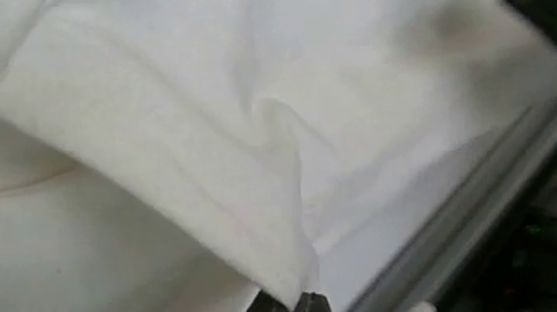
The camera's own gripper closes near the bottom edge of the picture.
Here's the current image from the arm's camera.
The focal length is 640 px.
Input: Tool tip moves 4 centimeters along its heading. Still short of the white t-shirt at (167, 49) afterwards? Return JSON.
Output: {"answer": true}
Input: Operator question: is the white t-shirt at (167, 49) on the right of the gripper? Return JSON.
Output: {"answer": false}
